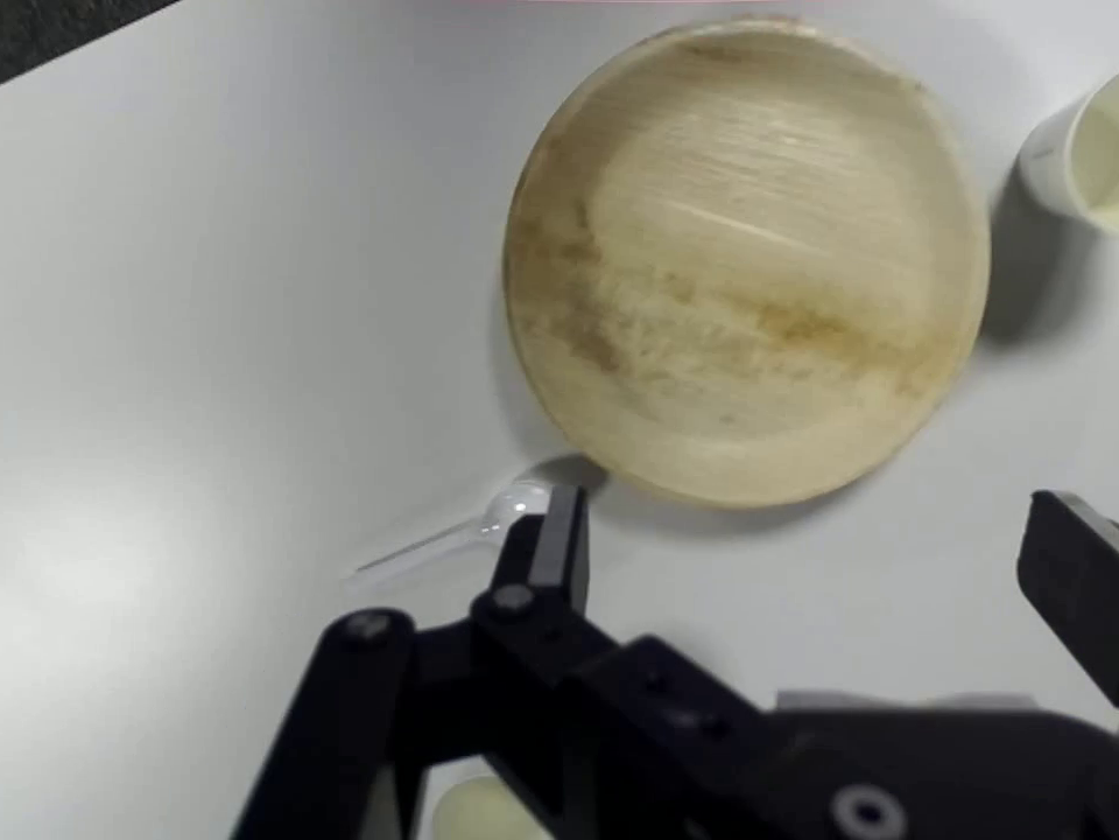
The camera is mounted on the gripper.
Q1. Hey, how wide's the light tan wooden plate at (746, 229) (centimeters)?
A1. Roughly 24.6 cm

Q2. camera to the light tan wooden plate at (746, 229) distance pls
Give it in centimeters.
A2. Roughly 43.4 cm

